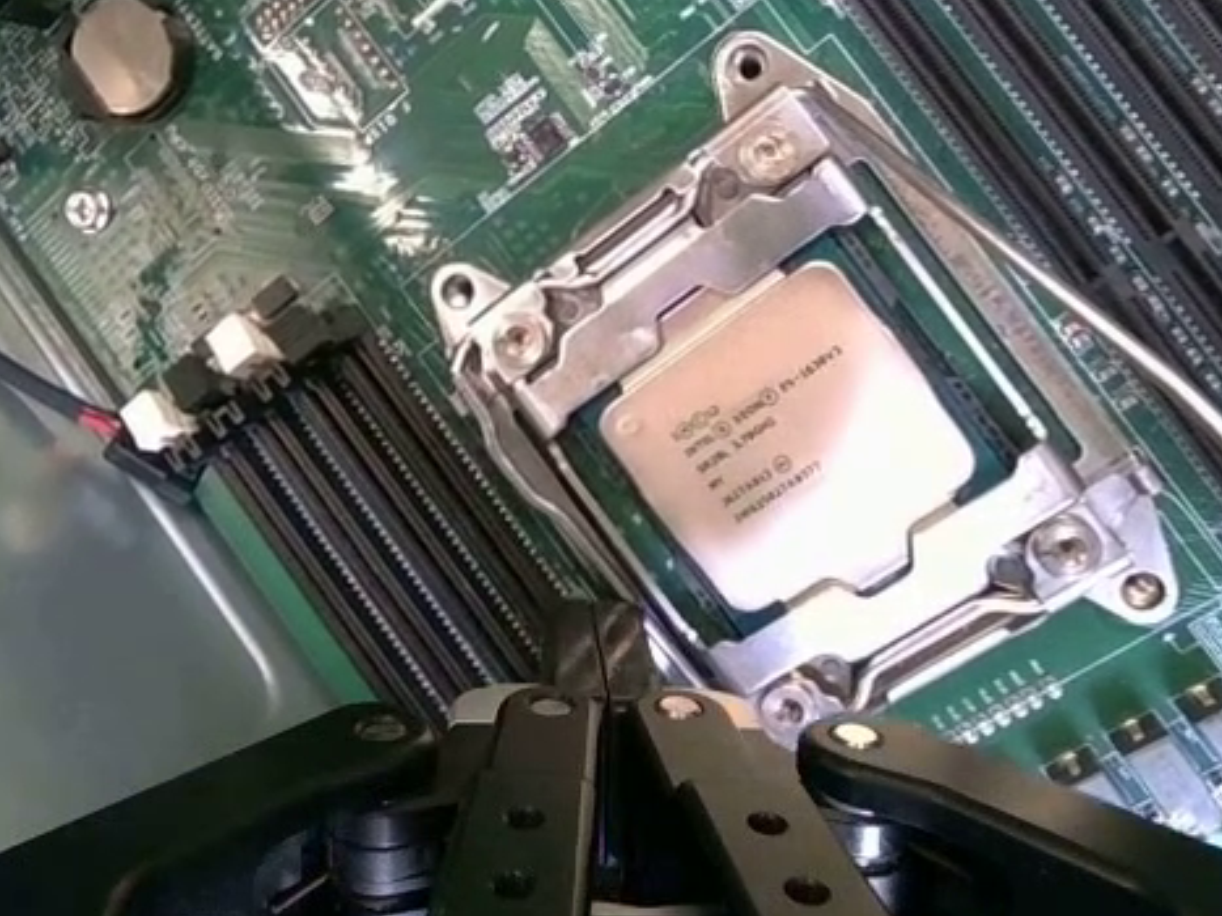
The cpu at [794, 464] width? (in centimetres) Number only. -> 4.3
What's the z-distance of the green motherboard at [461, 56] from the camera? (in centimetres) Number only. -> 16.2
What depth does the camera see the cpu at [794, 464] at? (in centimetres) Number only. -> 14.9
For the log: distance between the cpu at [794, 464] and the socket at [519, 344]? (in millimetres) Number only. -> 45
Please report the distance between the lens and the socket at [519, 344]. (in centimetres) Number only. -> 16.0
